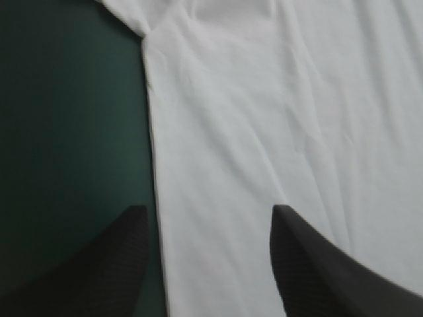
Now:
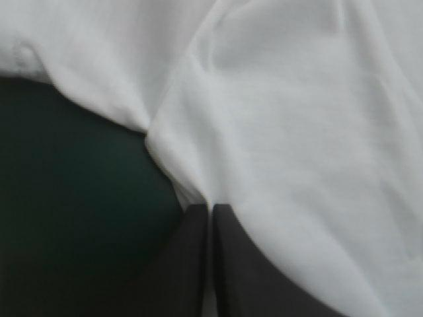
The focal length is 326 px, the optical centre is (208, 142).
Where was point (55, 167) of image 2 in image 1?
[94, 45]
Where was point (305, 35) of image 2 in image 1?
[247, 13]
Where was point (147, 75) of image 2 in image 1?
[153, 11]
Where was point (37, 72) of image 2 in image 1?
out of view
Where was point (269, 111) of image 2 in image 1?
[220, 49]
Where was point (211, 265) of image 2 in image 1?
on the gripper
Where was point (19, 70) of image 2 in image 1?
out of view
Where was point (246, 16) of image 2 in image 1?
out of view
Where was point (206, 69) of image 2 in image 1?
[187, 15]
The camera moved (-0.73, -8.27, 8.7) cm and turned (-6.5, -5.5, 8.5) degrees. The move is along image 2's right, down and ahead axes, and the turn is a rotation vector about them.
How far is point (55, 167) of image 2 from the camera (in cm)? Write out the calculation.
Match in image 1: (94, 45)
Lens distortion: small
With the camera's turn undone = (94, 45) rotated by (6.5, 5.5, -8.5) degrees = (109, 23)
Shift in y = 23 - 167 = -144 px
Pixels from centre = 23 - 142 = -119 px
Depth = (focal length * move down - pixels from centre * move ahead) / shift = (326 * (-8.27) - (-119) * 8.7) / (-144) = (-2696.02 - (-1035.3)) / (-144) = -1660.72 / (-144) = 11.5 cm
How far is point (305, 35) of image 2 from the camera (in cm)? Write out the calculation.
Match in image 1: (247, 13)
Lens distortion: small
With the camera's turn undone = (247, 13) rotated by (6.5, 5.5, -8.5) degrees = (258, -41)
Shift in y = -41 - 35 = -76 px
Pixels from centre = -41 - 142 = -183 px
Depth = (focal length * move down - pixels from centre * move ahead) / shift = (326 * (-8.27) - (-183) * 8.7) / (-76) = (-2696.02 - (-1592.1)) / (-76) = -1103.92 / (-76) = 14.5 cm
